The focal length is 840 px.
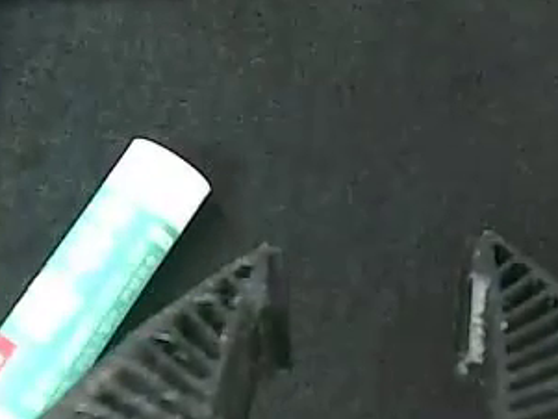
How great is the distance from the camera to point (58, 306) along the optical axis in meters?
0.181

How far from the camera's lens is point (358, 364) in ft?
0.618

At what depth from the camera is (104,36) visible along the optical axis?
0.710 feet

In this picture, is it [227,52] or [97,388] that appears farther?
[227,52]

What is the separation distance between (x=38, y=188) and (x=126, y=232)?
3.2cm

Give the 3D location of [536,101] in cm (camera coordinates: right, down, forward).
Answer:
(6.5, -2.7, 20.5)

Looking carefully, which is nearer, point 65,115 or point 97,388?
point 97,388

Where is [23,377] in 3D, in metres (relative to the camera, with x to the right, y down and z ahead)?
(-0.051, 0.034, 0.177)

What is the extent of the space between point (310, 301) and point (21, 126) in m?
0.083

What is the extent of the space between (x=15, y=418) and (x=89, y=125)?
2.81 inches

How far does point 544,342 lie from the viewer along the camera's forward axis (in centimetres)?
11.0

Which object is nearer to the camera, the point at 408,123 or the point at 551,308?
the point at 551,308

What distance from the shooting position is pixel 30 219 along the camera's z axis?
0.664 ft

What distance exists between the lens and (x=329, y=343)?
0.624 feet

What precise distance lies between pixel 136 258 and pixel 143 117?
1.60 inches

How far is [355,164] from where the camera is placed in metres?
0.203

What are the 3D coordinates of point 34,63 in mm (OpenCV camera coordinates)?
(-61, -37, 215)

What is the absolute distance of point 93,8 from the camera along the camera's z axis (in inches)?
8.62

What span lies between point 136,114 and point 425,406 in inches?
3.87

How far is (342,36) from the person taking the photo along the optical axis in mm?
214

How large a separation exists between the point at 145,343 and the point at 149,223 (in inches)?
2.94
